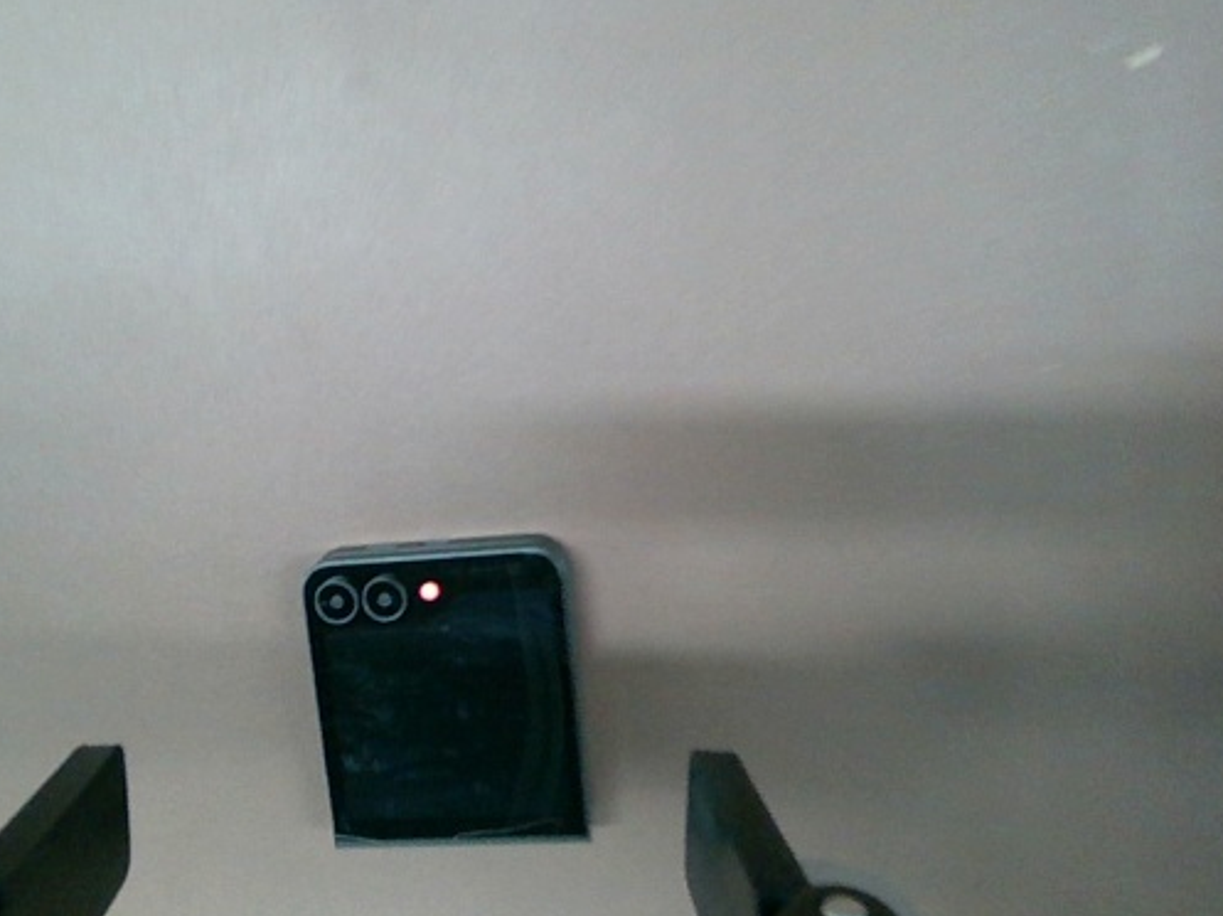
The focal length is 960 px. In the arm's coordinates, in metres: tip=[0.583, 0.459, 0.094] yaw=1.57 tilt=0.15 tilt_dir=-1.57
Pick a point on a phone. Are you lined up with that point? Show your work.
Phone: pixel (436, 638)
Where the gripper would land: (483, 617)
Error right in the picture: about -0.012 m
Error up in the picture: about -0.007 m
Picture right, in the arm's axes = (cos(yaw), sin(yaw)) = (cos(1.57), sin(1.57)) = (0.001, 1.000)
Picture up, in the arm's axes = (-sin(yaw), cos(yaw)) = (-1.000, 0.001)
Move = error right * picture right + error up * picture up = -0.012 * (0.001, 1.000) + (-0.007) * (-1.000, 0.001) = (0.007, -0.012) m
Goal = tip + move = (0.583, 0.459) + (0.007, -0.012) = (0.590, 0.447) m
Distance to move = sqrt(0.007^2 + (-0.012)^2) = 0.014 m
Lined up (within 0.02 m)? 0.014 < 0.02, so yes
